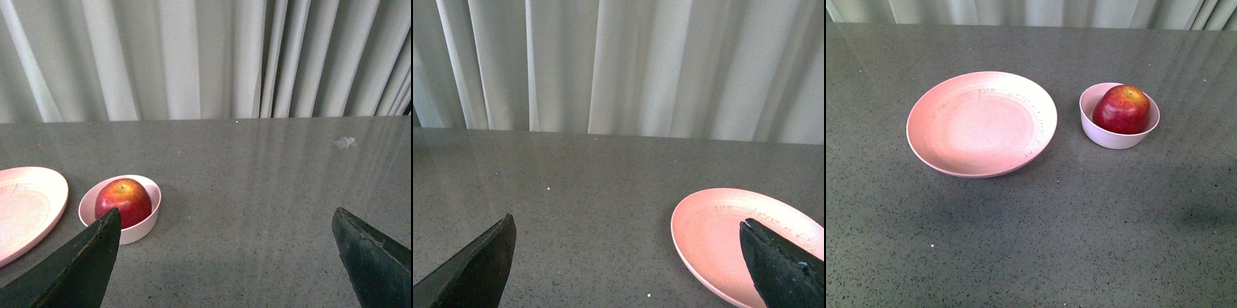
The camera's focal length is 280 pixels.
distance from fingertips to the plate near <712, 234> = 36.9 cm.
